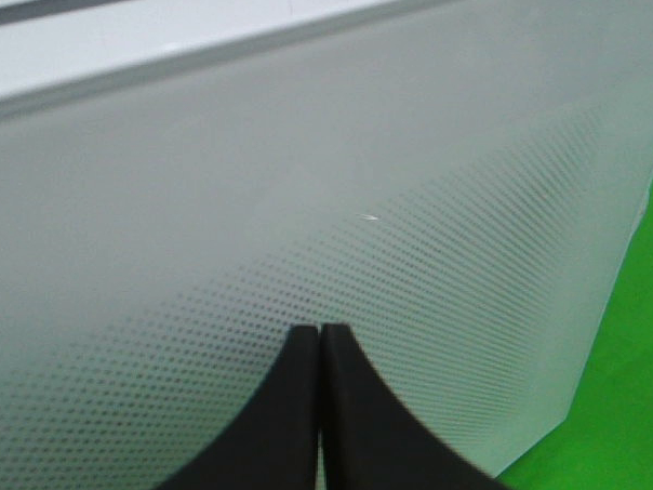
pixel (352, 373) camera distance = 0.095 metres.
range to pixel (395, 401) = 0.086 metres.
range pixel (194, 486) to pixel (352, 373) = 0.037 metres.
depth reading for pixel (297, 489) = 0.062 metres.
pixel (194, 486) depth (from camera) = 0.063 metres.
camera range to pixel (453, 466) = 0.068 metres.
